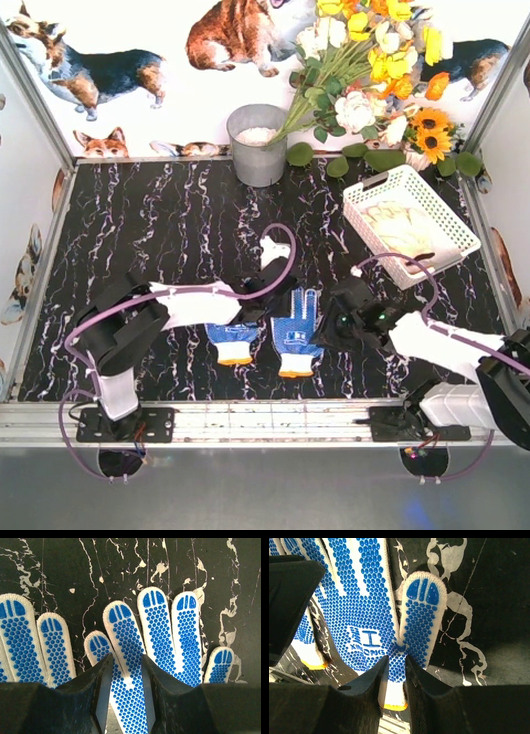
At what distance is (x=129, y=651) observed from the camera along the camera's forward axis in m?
0.149

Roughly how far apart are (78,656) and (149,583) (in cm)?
9.4

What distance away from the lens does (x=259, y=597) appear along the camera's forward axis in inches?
6.91

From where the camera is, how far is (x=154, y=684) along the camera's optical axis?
8.3cm

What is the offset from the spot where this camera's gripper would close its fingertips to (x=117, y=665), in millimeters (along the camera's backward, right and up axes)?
(-1, -9, -8)

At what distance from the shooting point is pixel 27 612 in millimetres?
127

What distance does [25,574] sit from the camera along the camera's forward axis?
12.7 cm

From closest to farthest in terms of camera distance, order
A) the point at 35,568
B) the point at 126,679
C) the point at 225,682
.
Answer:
1. the point at 35,568
2. the point at 126,679
3. the point at 225,682

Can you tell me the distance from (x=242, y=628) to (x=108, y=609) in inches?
5.98

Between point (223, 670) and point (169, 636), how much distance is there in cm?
7.9

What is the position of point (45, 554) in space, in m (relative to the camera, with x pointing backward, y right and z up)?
(-0.127, -0.066, 0.067)

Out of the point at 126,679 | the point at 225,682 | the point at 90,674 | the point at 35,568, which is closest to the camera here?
the point at 90,674

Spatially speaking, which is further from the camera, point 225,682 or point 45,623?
point 225,682

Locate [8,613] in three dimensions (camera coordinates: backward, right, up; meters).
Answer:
(-0.124, -0.093, 0.019)

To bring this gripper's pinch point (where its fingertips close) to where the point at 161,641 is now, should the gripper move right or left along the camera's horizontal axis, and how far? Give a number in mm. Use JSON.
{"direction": "right", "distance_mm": 33}

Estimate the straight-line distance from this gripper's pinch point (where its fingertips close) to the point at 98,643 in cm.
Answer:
2.9

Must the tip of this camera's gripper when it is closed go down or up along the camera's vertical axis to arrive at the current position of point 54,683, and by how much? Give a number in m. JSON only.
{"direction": "down", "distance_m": 0.022}

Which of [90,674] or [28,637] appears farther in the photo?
[28,637]

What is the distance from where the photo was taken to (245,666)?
0.620 ft

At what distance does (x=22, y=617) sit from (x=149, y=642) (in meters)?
0.111

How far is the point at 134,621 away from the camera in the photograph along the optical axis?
0.481 feet

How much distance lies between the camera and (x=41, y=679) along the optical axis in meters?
0.138

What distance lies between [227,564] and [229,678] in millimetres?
128

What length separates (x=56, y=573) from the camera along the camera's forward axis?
13.1 cm

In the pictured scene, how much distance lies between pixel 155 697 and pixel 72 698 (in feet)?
0.137

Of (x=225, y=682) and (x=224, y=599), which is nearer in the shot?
(x=224, y=599)

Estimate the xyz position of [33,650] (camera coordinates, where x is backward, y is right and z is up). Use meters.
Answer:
(-0.133, -0.079, -0.011)
